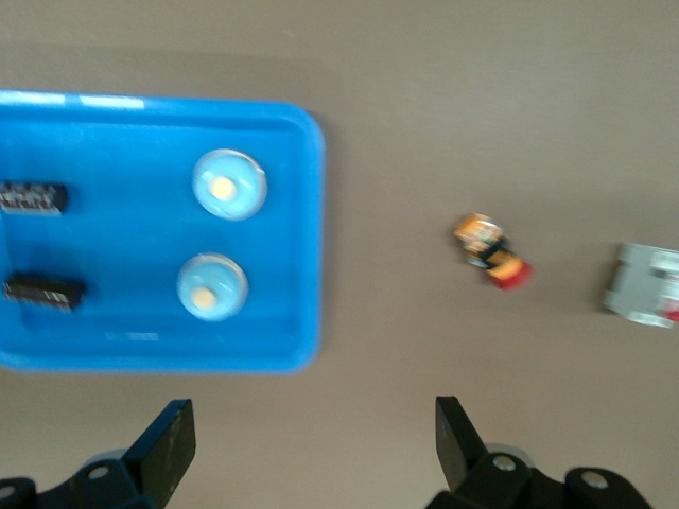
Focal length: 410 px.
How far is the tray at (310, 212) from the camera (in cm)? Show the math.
Real span ≈ 26.4 cm
Edges: (158, 371), (162, 97)
Span in the image = √((162 − 158)² + (371 − 97)²) = 274 px
Distance from the camera = focal length × real span / span in the image = 410 × 26.4 / 274 = 39.5 cm
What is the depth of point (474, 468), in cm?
10.6
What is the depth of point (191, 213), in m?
0.40
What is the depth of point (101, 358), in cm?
41.3
